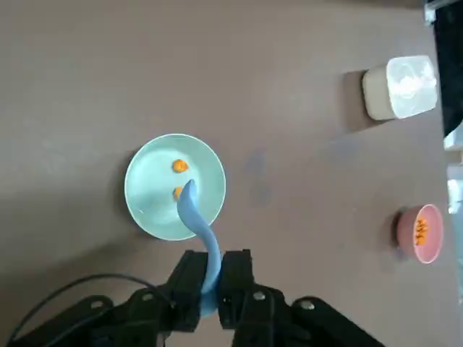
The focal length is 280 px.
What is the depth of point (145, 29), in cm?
33.8
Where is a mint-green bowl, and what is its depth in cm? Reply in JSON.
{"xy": [152, 181], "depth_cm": 34.0}
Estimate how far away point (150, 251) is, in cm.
34.0
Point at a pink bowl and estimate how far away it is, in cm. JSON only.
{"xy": [427, 253], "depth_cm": 66.1}
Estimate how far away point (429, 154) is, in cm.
76.5
